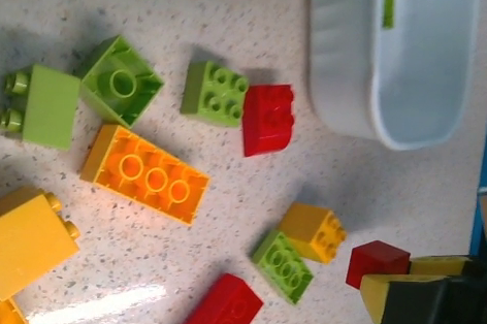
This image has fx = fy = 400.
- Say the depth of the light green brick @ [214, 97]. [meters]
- ~0.231 m
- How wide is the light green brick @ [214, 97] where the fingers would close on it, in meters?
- ~0.037 m
